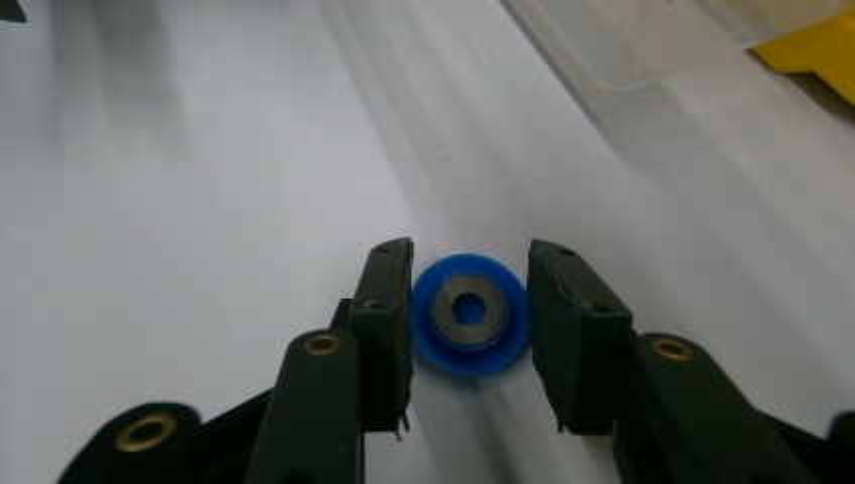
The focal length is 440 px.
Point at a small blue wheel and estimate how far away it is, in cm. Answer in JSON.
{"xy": [470, 309], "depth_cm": 8.8}
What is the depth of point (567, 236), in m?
0.12
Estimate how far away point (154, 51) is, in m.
0.16
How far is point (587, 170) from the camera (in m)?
0.13
